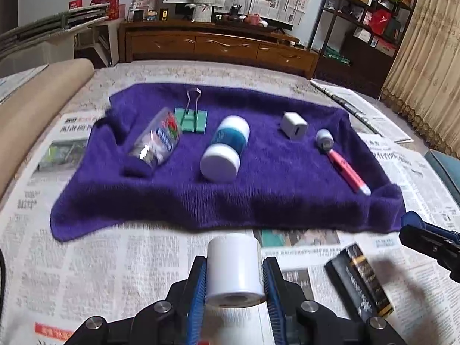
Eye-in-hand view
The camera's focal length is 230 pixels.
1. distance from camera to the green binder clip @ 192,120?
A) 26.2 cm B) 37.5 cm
A) 26.2 cm
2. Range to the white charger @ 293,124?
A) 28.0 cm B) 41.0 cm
A) 28.0 cm
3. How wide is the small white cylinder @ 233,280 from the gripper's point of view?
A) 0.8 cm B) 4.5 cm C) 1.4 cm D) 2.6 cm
D) 2.6 cm
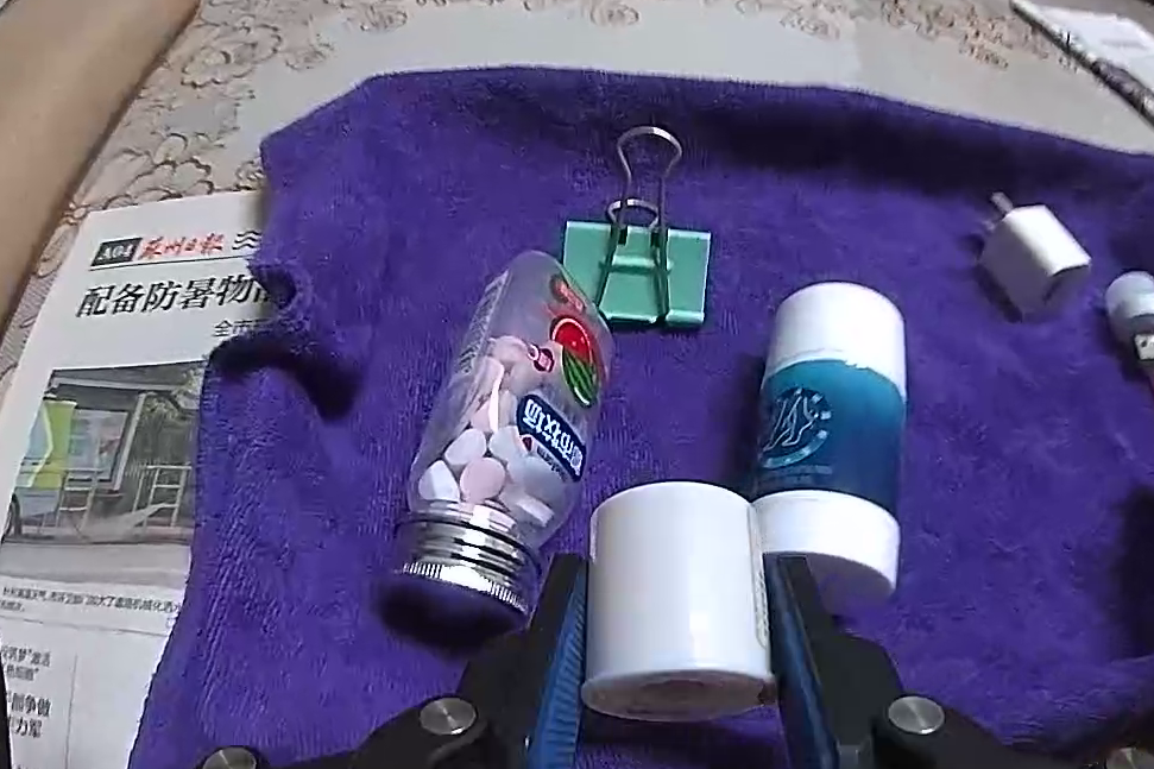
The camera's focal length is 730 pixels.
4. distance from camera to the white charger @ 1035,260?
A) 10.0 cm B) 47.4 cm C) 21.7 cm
C) 21.7 cm
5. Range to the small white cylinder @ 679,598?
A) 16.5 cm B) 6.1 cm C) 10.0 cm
C) 10.0 cm
